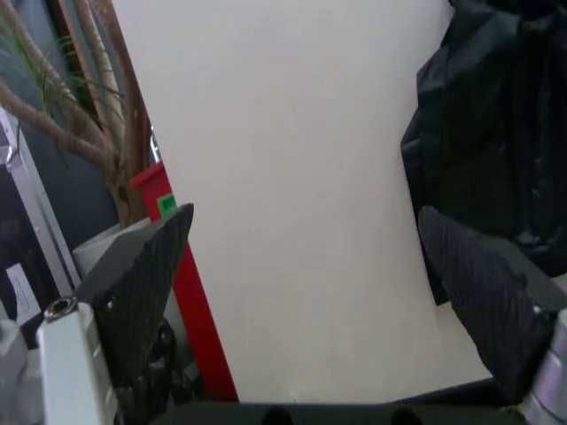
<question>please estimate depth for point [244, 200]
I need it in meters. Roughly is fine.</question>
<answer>0.58m</answer>
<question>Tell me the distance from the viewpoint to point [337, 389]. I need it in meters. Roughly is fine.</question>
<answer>0.63m</answer>
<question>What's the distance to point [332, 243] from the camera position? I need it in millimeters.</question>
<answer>571mm</answer>
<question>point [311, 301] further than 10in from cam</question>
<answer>Yes</answer>
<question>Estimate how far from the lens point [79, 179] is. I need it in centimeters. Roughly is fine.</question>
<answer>106cm</answer>
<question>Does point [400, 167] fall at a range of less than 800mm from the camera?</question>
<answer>Yes</answer>
